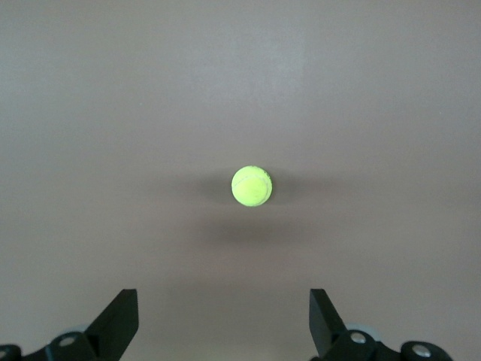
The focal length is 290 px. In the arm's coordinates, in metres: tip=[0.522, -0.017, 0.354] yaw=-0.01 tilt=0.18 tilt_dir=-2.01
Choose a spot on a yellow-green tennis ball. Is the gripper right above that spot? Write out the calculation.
Yellow-green tennis ball: at (251, 180)
Going straight down, the gripper lands at: (250, 175)
Error right in the image ≈ 0.001 m
Error up in the image ≈ -0.008 m
Image right, in the arm's axes = (cos(yaw), sin(yaw)) = (cos(-0.01), sin(-0.01)) = (1.000, -0.010)
Image up, in the arm's axes = (-sin(yaw), cos(yaw)) = (0.010, 1.000)
Move = error right × image right + error up × image up = 0.001 × (1.000, -0.010) + (-0.008) × (0.010, 1.000) = (0.001, -0.008) m
Goal = tip + move = (0.522, -0.017) + (0.001, -0.008) = (0.523, -0.025) m
Distance to move = √(0.001² + (-0.008)²) = 0.008 m
Lined up (within 0.02 m)? 0.008 < 0.02, so yes
